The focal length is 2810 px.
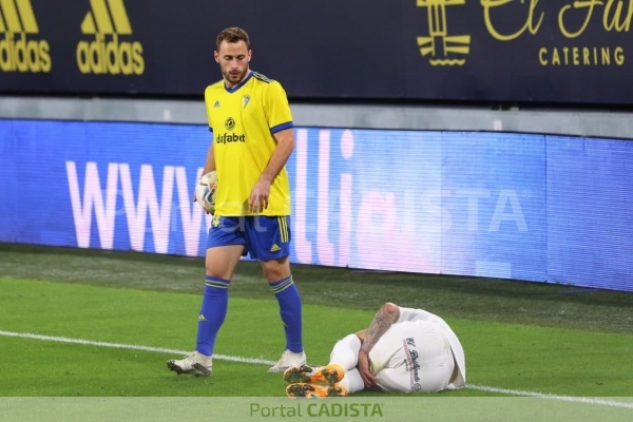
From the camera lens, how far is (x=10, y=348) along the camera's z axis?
2006 centimetres

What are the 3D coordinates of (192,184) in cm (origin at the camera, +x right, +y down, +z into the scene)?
(-138, -30, 3133)

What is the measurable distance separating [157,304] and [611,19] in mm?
4983

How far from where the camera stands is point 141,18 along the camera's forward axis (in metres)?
33.5

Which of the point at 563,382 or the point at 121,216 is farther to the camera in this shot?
the point at 121,216

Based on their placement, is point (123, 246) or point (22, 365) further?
point (123, 246)

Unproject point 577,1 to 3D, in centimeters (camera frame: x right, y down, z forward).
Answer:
(244, -196, 2623)

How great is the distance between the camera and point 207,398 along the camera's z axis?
16.0m

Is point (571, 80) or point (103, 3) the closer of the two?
point (571, 80)

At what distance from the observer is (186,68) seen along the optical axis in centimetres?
3347

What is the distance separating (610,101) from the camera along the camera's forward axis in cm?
2686

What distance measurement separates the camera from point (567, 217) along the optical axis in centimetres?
2586

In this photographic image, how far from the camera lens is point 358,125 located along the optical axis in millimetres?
31406

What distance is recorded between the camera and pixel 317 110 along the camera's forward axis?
31906 millimetres

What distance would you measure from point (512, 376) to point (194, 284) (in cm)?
1050

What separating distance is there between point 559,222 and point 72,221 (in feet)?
30.1

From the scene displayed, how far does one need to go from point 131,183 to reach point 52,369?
14.3m

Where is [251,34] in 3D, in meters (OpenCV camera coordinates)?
(-0.73, -2.00, 31.69)

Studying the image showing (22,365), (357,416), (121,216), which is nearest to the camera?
(357,416)

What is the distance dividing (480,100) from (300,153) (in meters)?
2.21

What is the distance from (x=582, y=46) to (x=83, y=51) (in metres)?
10.2

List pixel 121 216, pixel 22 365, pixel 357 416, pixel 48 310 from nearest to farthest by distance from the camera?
1. pixel 357 416
2. pixel 22 365
3. pixel 48 310
4. pixel 121 216

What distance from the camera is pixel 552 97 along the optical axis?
27687 millimetres
